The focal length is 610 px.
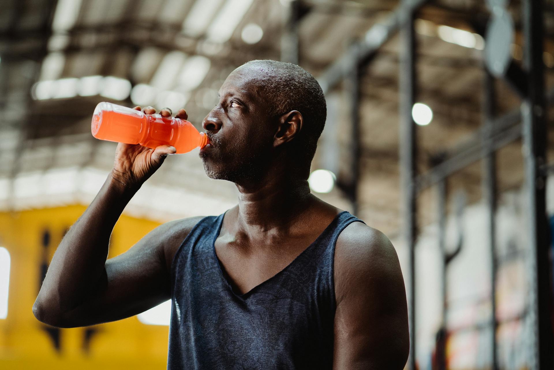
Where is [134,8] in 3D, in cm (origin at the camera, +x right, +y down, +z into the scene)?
(-239, -297, 1032)

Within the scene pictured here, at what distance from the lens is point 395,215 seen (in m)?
18.5

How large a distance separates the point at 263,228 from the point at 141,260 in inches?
12.3

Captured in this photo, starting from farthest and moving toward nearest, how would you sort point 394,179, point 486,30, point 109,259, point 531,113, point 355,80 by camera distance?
point 394,179, point 355,80, point 486,30, point 531,113, point 109,259

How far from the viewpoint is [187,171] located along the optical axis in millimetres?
17719

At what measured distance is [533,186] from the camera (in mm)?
3404

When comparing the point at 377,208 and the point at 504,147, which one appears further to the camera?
the point at 377,208

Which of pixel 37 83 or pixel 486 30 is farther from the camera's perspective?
pixel 37 83

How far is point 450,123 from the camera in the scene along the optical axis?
1305 cm

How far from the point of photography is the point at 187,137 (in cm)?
146

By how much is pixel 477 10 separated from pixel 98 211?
7793 millimetres

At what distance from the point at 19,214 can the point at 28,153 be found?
5.25 ft

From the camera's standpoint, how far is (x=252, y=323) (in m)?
1.32

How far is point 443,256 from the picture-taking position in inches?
279

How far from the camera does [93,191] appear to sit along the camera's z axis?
703 inches

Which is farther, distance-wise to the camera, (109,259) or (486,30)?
(486,30)

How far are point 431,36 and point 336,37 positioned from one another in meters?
1.55

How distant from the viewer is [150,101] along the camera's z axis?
511 inches

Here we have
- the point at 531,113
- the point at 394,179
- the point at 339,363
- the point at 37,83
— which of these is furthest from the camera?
the point at 394,179

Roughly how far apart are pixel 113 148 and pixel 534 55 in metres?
14.4

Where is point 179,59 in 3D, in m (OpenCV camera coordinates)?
(-1.90, -2.45, 11.97)

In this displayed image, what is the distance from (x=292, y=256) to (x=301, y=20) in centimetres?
614

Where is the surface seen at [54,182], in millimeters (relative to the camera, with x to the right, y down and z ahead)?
(-6332, -78, 17469)
